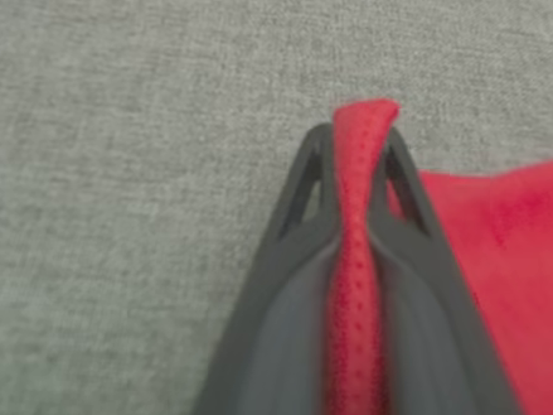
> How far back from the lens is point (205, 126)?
12 centimetres
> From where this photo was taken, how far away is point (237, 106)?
12 centimetres
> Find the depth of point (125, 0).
13 centimetres
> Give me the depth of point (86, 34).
13 centimetres
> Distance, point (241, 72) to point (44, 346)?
6 centimetres
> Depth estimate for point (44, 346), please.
10 centimetres
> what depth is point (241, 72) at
12 centimetres
